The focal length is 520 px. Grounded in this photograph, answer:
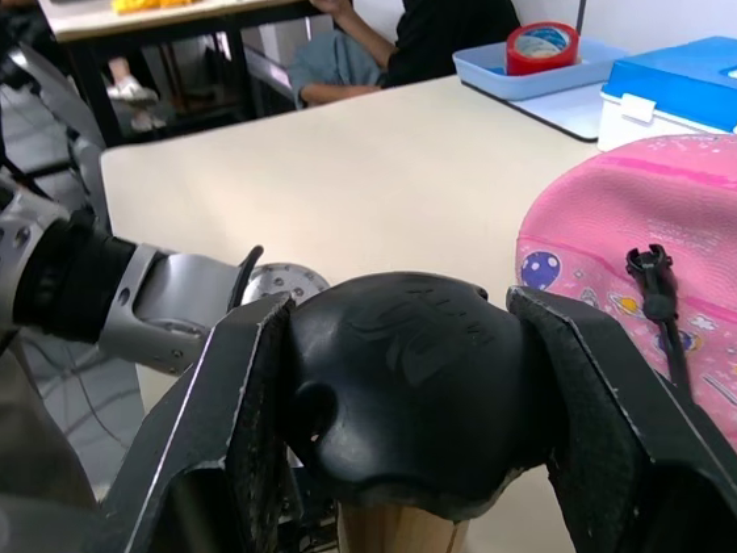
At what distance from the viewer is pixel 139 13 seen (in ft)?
3.969

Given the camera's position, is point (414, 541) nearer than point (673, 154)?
Yes

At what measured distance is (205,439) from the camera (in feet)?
0.195

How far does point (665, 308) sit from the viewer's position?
229 millimetres

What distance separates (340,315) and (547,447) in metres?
0.037

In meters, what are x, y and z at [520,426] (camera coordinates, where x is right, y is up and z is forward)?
(0.021, -0.021, 0.072)

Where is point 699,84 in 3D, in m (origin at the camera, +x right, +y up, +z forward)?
(0.306, 0.177, 0.477)

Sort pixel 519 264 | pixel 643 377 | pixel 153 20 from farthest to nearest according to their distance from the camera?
pixel 153 20 → pixel 519 264 → pixel 643 377

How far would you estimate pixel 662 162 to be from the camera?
0.244m

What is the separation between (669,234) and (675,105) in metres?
0.329

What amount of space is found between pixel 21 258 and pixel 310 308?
20.9 centimetres

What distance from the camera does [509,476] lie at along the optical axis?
2.77 inches

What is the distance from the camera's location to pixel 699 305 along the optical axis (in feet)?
0.765

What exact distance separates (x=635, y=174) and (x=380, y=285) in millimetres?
216

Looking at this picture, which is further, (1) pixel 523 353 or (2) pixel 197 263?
(2) pixel 197 263

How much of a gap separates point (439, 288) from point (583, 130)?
24.75 inches

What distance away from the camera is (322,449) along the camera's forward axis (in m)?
0.070

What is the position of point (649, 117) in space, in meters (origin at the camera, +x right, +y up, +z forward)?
(0.281, 0.159, 0.516)

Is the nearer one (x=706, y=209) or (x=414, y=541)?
(x=414, y=541)

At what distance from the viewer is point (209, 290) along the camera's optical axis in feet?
0.856

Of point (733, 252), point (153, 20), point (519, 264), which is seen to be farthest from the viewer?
point (153, 20)

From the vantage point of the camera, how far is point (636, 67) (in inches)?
20.80
